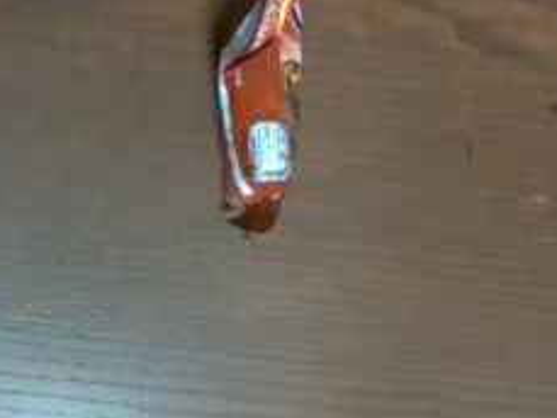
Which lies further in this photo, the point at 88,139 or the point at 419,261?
the point at 419,261

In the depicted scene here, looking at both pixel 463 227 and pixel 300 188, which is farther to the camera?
pixel 463 227

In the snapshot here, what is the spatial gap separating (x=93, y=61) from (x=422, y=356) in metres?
0.178

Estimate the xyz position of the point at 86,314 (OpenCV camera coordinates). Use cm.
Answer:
(-7.3, 4.0, 29.2)

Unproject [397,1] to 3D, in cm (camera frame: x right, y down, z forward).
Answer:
(4.2, -7.6, 31.1)

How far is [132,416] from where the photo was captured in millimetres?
303

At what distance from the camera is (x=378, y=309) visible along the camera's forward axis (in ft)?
1.077

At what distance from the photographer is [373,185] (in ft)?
1.048

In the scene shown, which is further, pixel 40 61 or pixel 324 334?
pixel 324 334

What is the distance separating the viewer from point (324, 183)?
1.028 ft

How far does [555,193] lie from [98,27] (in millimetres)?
194

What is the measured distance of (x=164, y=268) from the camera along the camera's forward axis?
29.9 cm

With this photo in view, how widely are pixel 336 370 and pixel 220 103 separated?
11.8cm

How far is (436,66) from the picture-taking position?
0.320 meters

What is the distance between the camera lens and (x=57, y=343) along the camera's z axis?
290 mm

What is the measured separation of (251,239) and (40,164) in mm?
85

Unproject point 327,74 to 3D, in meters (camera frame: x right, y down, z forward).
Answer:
(0.016, -0.050, 0.307)

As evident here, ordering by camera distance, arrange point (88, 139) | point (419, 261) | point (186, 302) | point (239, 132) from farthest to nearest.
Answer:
point (419, 261), point (186, 302), point (88, 139), point (239, 132)

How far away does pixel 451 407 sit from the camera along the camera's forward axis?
0.346 meters

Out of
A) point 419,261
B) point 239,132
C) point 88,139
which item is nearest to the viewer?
point 239,132

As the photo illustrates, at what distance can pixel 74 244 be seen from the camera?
0.286 metres

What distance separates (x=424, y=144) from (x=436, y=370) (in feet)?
0.309

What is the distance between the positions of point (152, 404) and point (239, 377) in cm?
3.7
